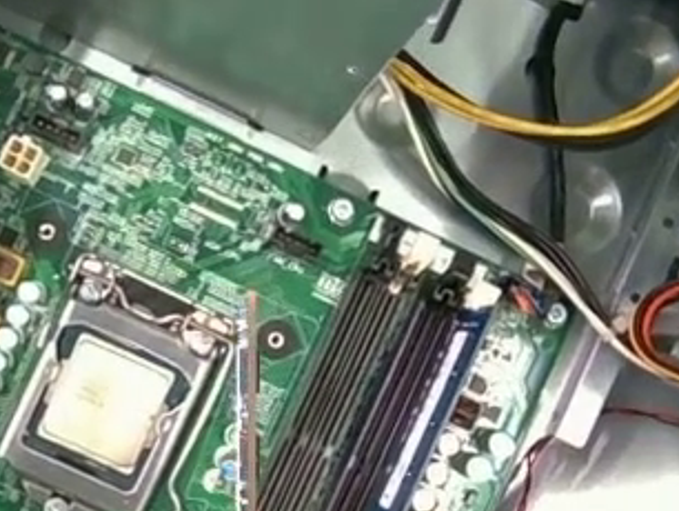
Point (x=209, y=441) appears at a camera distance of 25.6 cm.
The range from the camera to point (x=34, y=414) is 24.1 cm.
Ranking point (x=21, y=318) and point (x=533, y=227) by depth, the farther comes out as point (x=533, y=227).
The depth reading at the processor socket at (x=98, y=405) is 24.5 cm.
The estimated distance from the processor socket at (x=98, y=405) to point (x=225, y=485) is 4.5 cm.
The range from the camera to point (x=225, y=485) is 25.6 cm.
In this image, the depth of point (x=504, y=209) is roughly 28.1 cm.
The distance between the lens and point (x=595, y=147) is 25.0 cm.
